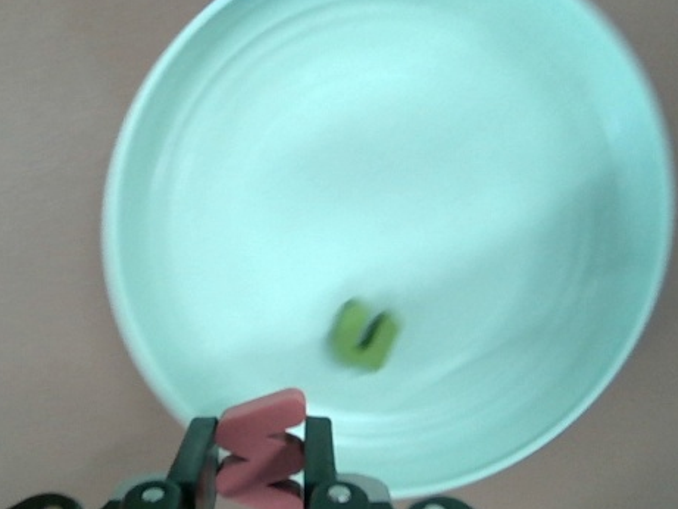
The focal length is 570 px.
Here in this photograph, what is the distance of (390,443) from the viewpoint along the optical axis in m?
0.23

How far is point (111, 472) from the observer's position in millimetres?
232

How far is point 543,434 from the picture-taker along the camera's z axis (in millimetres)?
224

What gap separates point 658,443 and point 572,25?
0.18 metres

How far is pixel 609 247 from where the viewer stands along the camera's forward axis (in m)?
0.22

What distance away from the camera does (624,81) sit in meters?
0.20

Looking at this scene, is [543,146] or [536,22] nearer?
[536,22]

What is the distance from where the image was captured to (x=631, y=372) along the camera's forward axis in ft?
0.82

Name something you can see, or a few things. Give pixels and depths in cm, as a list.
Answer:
- green plate (415, 112): 21.3 cm

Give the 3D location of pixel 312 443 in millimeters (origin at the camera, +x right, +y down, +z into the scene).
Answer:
(-7, 47, 142)

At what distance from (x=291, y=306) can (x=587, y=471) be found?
0.503 feet

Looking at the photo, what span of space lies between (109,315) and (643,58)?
0.751ft

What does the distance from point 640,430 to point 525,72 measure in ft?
0.54

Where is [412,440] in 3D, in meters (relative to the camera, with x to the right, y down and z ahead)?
(0.029, 0.075, 0.233)

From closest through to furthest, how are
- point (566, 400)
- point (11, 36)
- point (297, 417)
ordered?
point (297, 417) → point (11, 36) → point (566, 400)

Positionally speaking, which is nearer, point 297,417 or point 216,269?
point 297,417

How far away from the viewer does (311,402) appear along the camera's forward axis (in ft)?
0.75

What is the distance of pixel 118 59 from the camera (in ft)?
0.65
